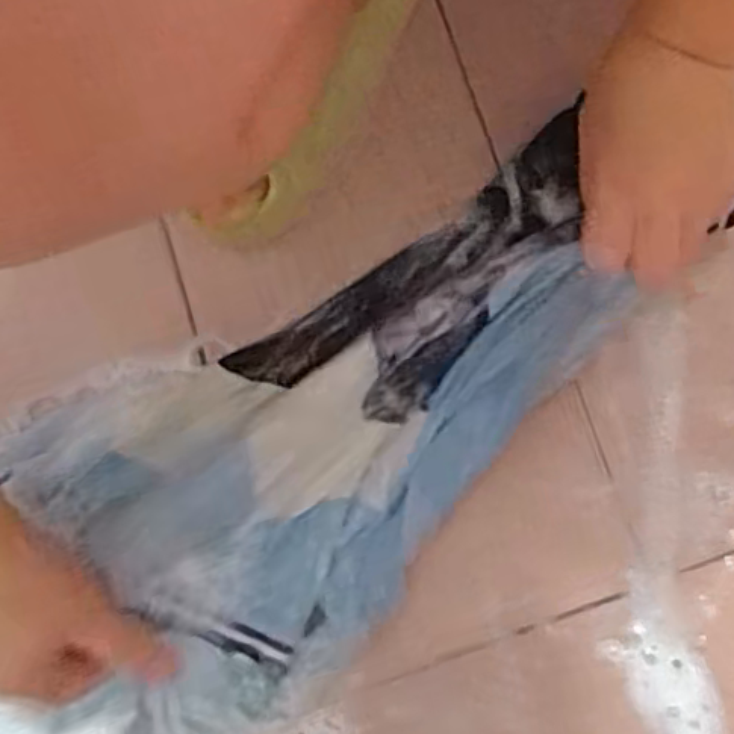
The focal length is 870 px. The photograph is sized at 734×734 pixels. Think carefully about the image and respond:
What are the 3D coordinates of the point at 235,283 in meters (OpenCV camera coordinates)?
(-0.073, -0.050, 0.542)

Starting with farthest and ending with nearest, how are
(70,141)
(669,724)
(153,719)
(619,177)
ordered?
(153,719) > (669,724) > (619,177) > (70,141)

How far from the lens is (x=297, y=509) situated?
0.482 metres

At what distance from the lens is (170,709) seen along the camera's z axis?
0.504 metres

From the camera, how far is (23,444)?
0.552 meters

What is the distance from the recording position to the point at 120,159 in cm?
22.7

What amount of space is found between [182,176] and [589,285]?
270 millimetres

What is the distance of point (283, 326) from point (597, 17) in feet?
0.883

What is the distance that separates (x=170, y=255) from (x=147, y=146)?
1.098ft

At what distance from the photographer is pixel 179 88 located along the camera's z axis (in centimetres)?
22.3

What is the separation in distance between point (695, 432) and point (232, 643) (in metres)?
0.275

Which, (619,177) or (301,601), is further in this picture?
(301,601)

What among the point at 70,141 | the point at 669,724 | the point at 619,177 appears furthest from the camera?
the point at 669,724

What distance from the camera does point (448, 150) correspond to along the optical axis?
0.529 metres

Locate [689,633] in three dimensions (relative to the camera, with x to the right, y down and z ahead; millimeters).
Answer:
(174, 144, 452)

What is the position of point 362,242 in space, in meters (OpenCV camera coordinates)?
(0.000, -0.075, 0.532)

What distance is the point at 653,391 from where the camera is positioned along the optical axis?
1.560 ft

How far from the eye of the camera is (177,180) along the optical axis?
9.67 inches

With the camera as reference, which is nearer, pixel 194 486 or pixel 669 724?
pixel 669 724

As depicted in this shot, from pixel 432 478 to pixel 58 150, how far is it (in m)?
0.302

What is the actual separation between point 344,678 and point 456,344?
7.50 inches

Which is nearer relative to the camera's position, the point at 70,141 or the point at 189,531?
the point at 70,141

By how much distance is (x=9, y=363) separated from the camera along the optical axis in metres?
0.565
